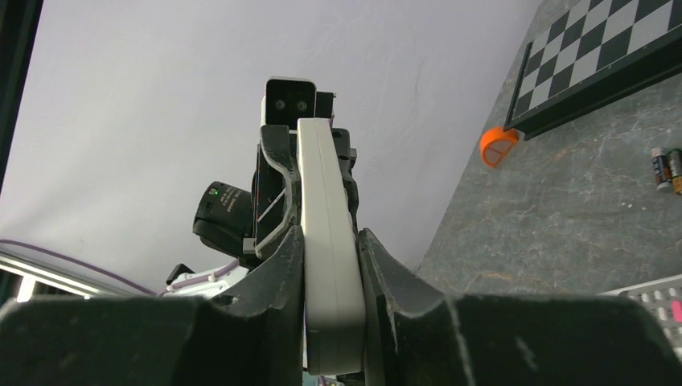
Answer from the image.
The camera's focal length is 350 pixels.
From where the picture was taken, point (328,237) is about 5.1 in away.
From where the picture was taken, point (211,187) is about 12.8 in away.
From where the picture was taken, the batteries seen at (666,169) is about 11.2 in away.
